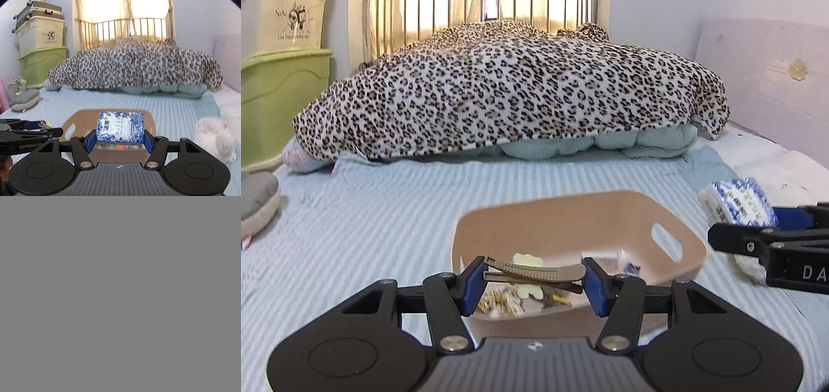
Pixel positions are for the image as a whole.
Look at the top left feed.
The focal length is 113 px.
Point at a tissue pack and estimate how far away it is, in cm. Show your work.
Pixel: (120, 127)
Edge pixels: (97, 127), (144, 129)
Size in the image = √((144 − 97)² + (129 − 127)²) = 47 px
True size ≈ 5.4 cm
Depth = focal length × true size / size in the image = 113 × 5.4 / 47 = 13.0 cm
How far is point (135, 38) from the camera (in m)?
1.349
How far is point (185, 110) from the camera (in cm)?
57.2
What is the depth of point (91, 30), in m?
1.704
